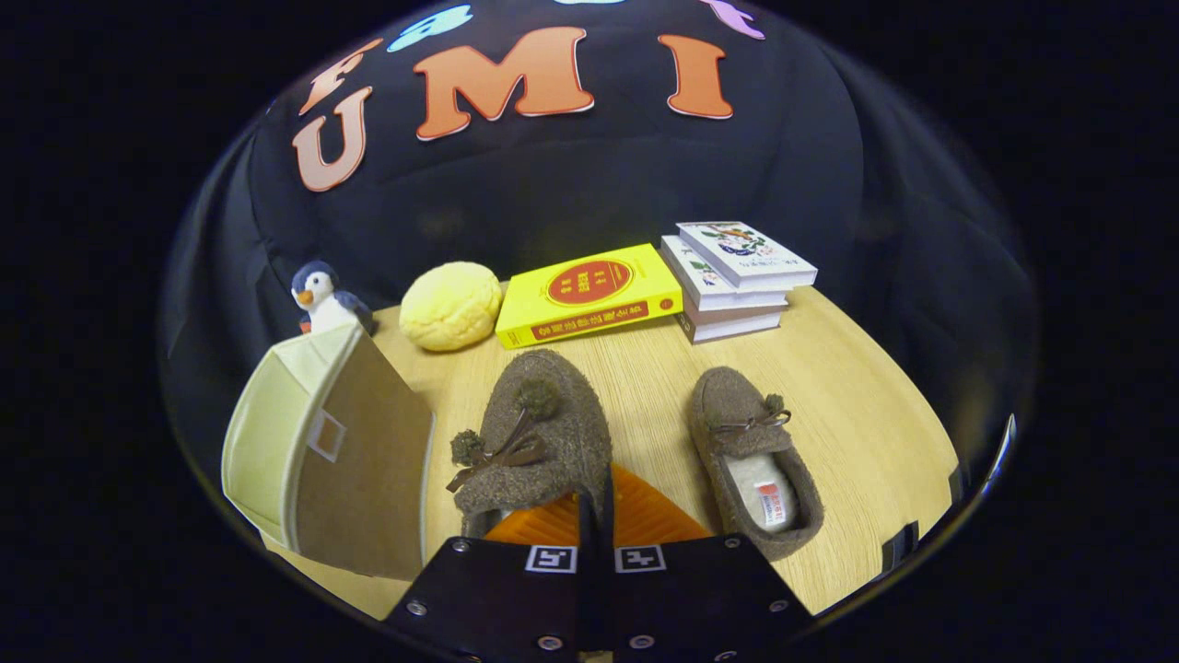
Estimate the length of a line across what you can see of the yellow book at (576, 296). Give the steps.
Physical span ≈ 27.1 cm
Edges: (499, 313), (674, 275)
Span in pixels = √((674 - 499)² + (313 - 275)²) = 179 px
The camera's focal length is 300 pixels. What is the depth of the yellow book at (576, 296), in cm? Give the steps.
Depth = focal length · physical span / span in pixels = 300 · 27.1 / 179 = 45.4 cm
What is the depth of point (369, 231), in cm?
52.4
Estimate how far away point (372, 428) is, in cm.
20.4
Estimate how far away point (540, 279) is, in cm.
50.3
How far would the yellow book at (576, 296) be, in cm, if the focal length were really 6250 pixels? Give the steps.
Depth = focal length · physical span / span in pixels = 6250 · 27.1 / 179 = 946.2 cm
